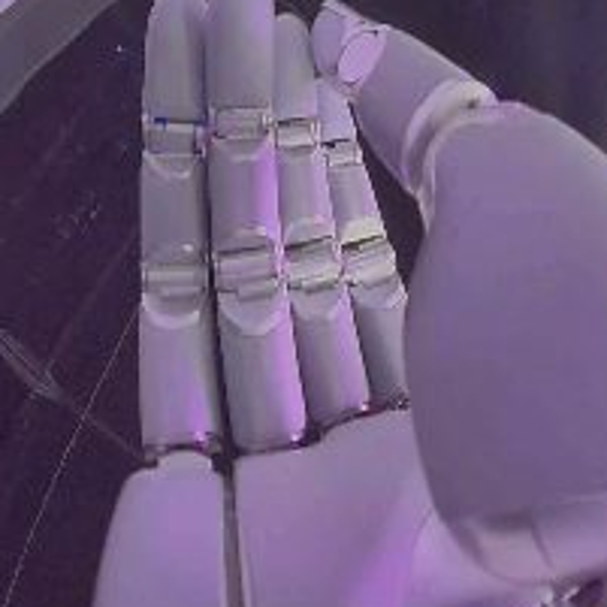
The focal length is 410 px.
Ranking the spot at (x=92, y=224) and the spot at (x=533, y=49) by distance from the camera, which comes out farther?

The spot at (x=533, y=49).

What's the spatial distance between the spot at (x=433, y=16) and the spot at (x=533, y=49) (inches)?

Around 12 inches.

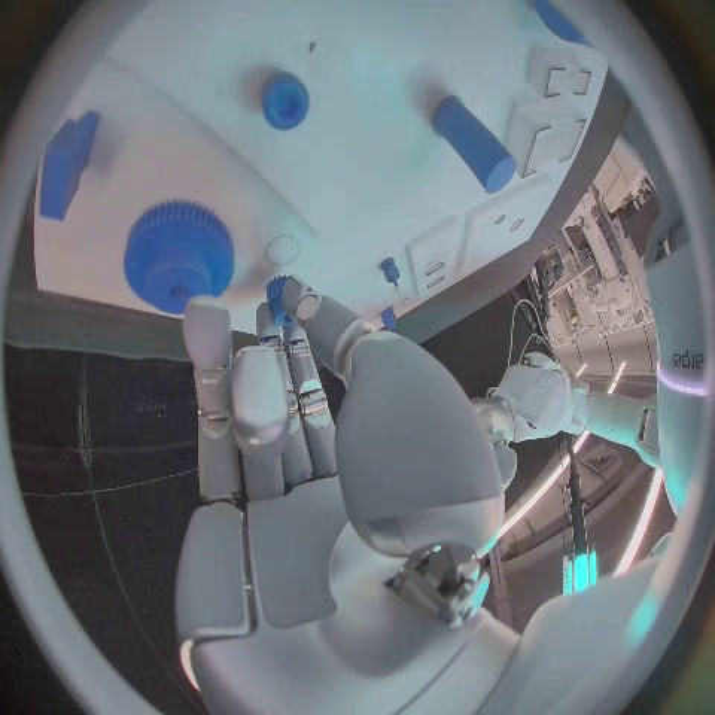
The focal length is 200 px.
Ranking the blue gear at (x=179, y=253) and the spot at (x=391, y=316) by distance from the camera, which comes out farther?

The spot at (x=391, y=316).

What's the spatial distance between the blue gear at (x=179, y=253) and the spot at (x=458, y=249) (inches)?

Around 10 inches.

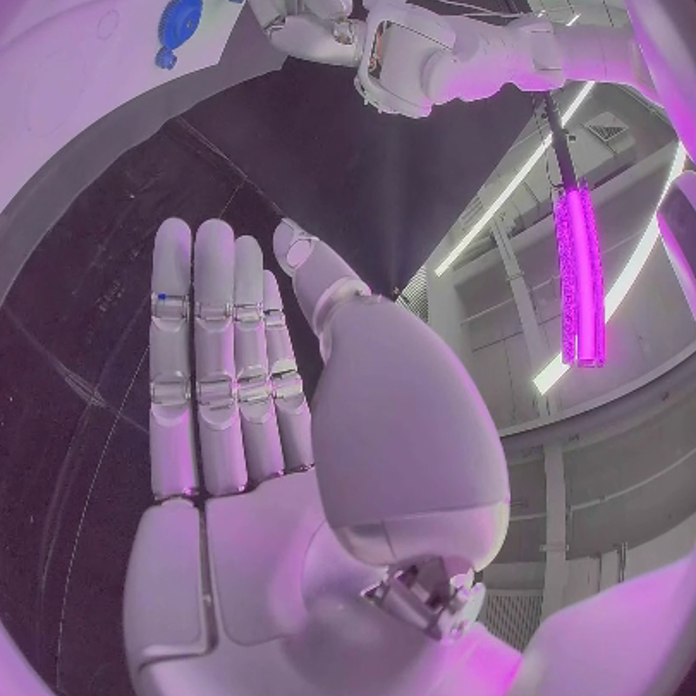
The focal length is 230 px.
Ranking the spot at (x=411, y=255) and the spot at (x=525, y=327) by distance from the camera, which comes out farther?

The spot at (x=525, y=327).

What's the spatial distance between the spot at (x=411, y=255) and the spot at (x=525, y=327) (inches)?

Around 57 inches.

